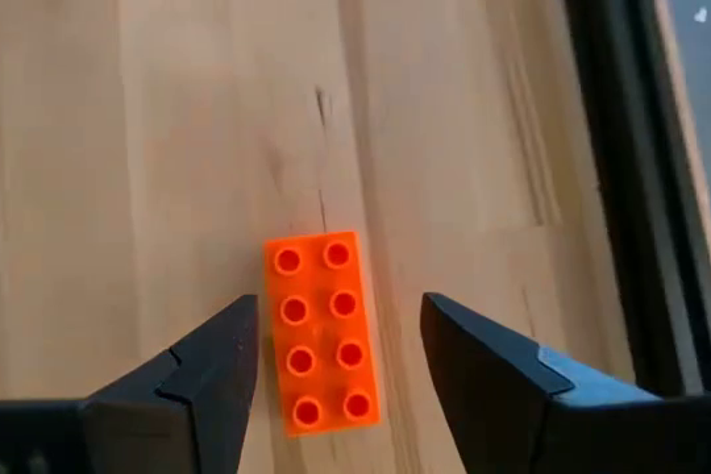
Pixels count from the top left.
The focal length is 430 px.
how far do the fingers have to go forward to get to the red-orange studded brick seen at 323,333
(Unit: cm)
2.2
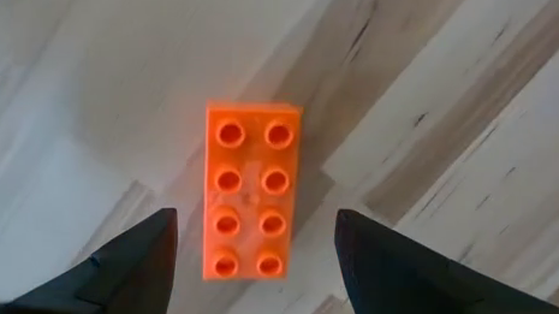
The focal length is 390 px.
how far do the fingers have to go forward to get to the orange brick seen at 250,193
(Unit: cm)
2.7
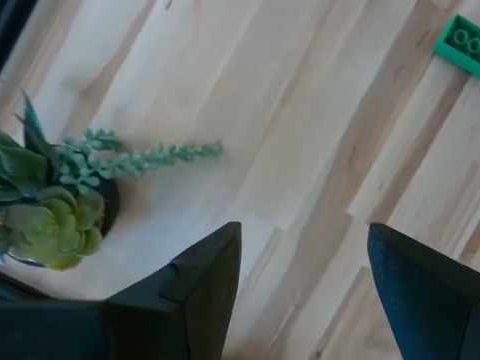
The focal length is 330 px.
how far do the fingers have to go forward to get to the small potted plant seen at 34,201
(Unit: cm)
12.8
